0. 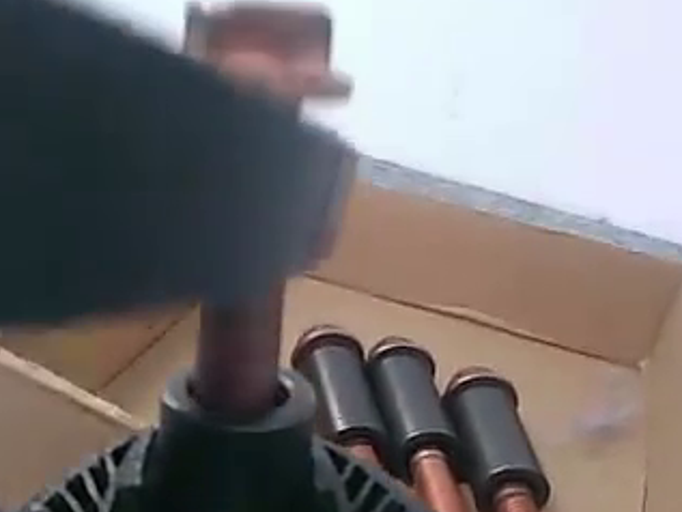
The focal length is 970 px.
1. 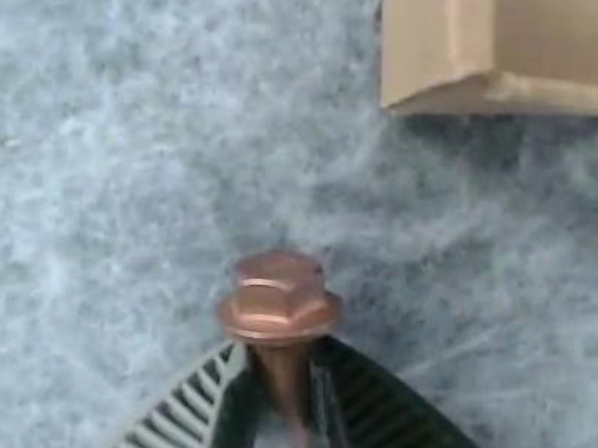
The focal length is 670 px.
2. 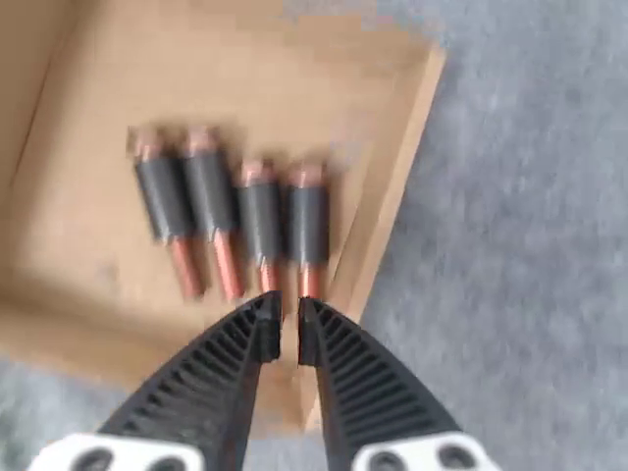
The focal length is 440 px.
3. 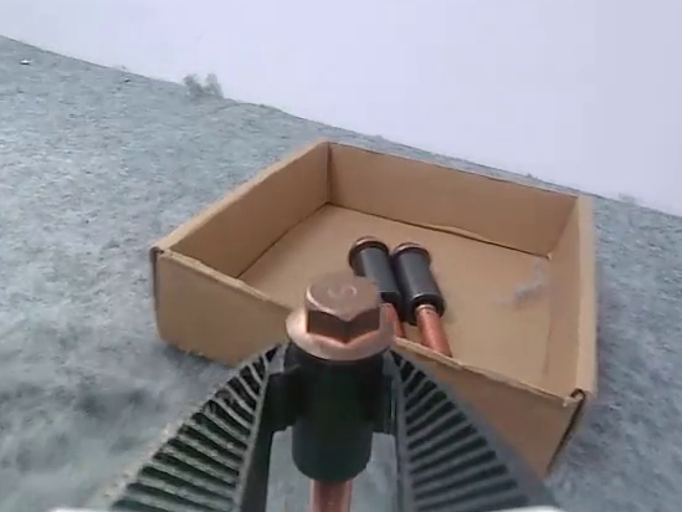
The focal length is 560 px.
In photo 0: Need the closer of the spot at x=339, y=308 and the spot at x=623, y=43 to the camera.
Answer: The spot at x=339, y=308
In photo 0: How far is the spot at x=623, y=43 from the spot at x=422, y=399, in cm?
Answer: About 23.1cm
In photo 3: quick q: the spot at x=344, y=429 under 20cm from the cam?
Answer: Yep
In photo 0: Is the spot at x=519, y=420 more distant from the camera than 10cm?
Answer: Yep
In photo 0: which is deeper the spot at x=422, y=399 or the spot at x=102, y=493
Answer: The spot at x=422, y=399
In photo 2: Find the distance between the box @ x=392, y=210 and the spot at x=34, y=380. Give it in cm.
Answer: About 16.1cm
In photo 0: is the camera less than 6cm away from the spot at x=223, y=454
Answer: Nope
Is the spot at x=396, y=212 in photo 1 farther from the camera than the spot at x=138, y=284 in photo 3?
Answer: Nope
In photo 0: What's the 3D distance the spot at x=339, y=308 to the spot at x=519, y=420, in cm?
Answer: About 8.9cm
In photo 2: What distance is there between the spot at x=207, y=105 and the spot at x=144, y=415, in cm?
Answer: About 13.8cm
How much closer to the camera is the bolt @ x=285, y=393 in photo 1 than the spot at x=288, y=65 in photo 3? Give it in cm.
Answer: 37.1cm
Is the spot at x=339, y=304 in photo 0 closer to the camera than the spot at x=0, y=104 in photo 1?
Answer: Nope
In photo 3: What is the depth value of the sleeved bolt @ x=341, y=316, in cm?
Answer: About 10.2cm
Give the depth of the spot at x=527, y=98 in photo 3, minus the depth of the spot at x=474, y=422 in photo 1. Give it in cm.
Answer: 28.0cm
